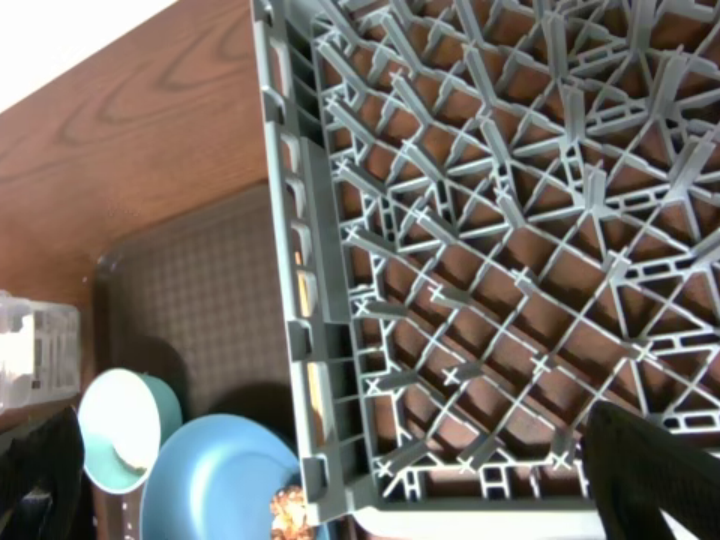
Point (x=140, y=77) is at a depth of 24 in.
The distance from the camera to point (x=534, y=330) is 15 in.
Point (x=80, y=132) has a depth from the camera of 25 in.
Seen from the camera, point (x=2, y=414) lies at a depth of 25 in.
The estimated depth of point (x=156, y=224) from the camera is 22 in.
From where the picture was taken, point (x=240, y=477) is about 18 in away.
